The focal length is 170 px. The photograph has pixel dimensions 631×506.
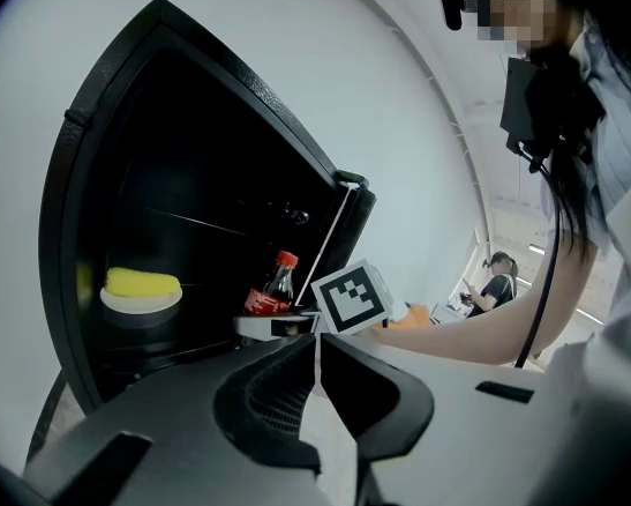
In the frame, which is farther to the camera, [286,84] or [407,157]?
[407,157]

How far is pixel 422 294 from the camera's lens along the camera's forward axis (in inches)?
77.86

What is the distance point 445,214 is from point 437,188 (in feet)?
1.329

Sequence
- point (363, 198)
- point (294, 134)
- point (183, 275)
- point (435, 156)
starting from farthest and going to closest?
point (435, 156), point (183, 275), point (363, 198), point (294, 134)

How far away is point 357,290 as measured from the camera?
0.568 feet

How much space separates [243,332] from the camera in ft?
0.654

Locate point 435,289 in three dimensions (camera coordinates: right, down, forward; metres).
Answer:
(1.700, 0.532, 2.164)

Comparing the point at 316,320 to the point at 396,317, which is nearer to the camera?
the point at 316,320

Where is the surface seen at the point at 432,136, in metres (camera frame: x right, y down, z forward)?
(1.048, -1.040, 1.202)

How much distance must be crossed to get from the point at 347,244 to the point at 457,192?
7.436ft

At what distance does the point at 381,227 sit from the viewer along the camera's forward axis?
1.219 m

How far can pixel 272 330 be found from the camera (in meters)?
0.193

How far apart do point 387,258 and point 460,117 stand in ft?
5.662

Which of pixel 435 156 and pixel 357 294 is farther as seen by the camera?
pixel 435 156

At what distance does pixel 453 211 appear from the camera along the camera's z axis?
177.6cm

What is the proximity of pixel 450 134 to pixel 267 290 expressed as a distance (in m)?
2.268

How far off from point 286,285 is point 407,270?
5.461ft

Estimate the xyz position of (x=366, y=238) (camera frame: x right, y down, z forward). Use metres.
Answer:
(0.355, -0.100, 1.184)

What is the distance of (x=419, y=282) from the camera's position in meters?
1.823

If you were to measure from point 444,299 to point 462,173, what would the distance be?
2.077m

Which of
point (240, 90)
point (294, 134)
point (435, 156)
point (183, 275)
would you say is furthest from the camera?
point (435, 156)

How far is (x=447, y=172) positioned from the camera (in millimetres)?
1468

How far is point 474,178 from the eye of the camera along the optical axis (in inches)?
74.71
